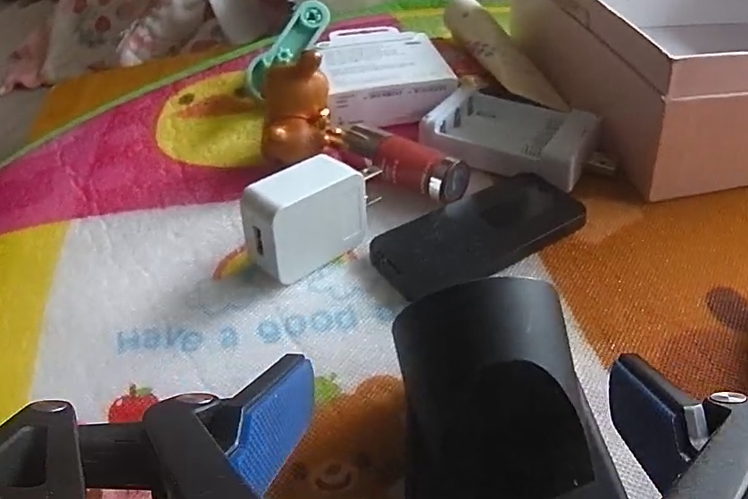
<question>How wide is the white charger at 302,216, so I know how far to open the claw? Measure in centimetres. Just the number.</question>
<answer>4.8</answer>
<question>Camera-wise, the teal handle-shaped toy at 306,23 or the black phone, which is closer?</question>
<answer>black phone</answer>
<question>Distance of the pink cardboard box from the lens? Measure in centimetres. Just the number.</question>
<answer>25.0</answer>
